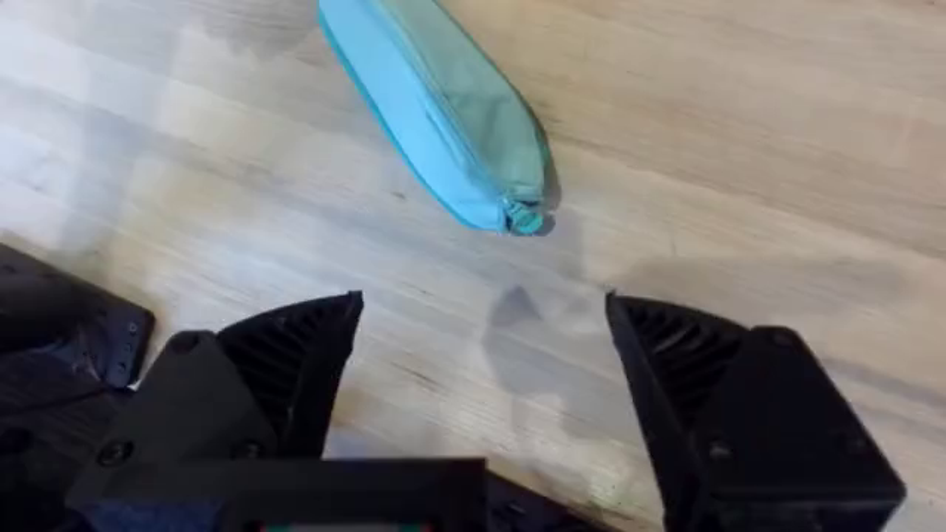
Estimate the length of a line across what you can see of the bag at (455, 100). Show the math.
Physical span ≈ 8.4 cm
Edges: (394, 143), (498, 71)
Apparent span = sqrt((498 - 394)^2 + (143 - 71)^2) = 126 px
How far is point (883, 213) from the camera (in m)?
0.340
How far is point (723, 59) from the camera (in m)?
0.362
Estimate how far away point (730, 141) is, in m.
0.360
